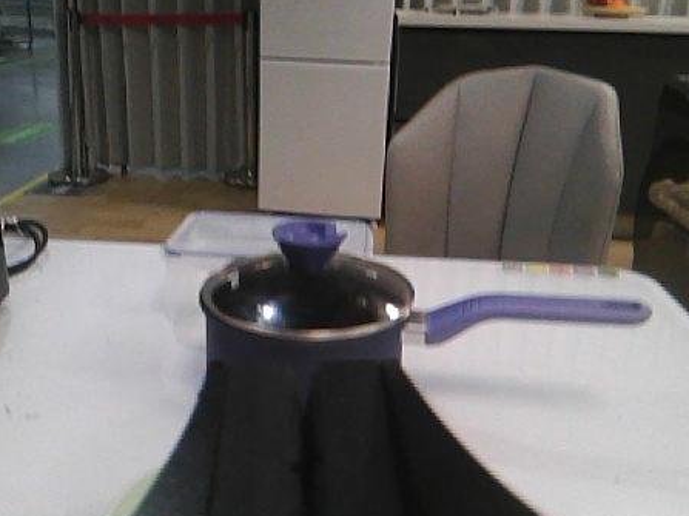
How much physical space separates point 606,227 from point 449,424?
98.6 centimetres

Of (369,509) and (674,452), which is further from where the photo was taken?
(674,452)

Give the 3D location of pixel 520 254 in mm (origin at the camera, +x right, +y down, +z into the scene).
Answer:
(369, -8, 1641)

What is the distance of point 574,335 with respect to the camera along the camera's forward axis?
0.78 meters

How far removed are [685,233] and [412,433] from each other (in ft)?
5.67

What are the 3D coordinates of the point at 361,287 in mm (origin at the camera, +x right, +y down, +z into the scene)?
(13, 23, 612)

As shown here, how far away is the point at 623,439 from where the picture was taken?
1.996 ft

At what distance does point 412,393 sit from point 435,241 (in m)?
1.60

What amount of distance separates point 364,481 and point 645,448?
22.25 inches

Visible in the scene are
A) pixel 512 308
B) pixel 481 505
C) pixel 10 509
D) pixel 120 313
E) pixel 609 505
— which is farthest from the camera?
pixel 120 313

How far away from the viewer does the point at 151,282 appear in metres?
0.85

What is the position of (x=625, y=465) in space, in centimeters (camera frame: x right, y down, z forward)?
(20.0, 14.8, 57.5)

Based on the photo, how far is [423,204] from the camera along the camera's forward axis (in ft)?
5.44

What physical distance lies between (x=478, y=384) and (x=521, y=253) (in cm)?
100.2

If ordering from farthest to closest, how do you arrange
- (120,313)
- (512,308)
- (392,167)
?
(392,167)
(120,313)
(512,308)

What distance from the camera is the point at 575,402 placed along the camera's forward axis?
655 millimetres

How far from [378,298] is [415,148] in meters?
1.06

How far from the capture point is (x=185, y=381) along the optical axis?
2.134 feet

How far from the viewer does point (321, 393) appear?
0.11 m

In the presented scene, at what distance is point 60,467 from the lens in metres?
0.53

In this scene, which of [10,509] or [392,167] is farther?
[392,167]

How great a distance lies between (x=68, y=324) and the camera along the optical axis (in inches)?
29.20

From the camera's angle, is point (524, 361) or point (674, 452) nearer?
point (674, 452)
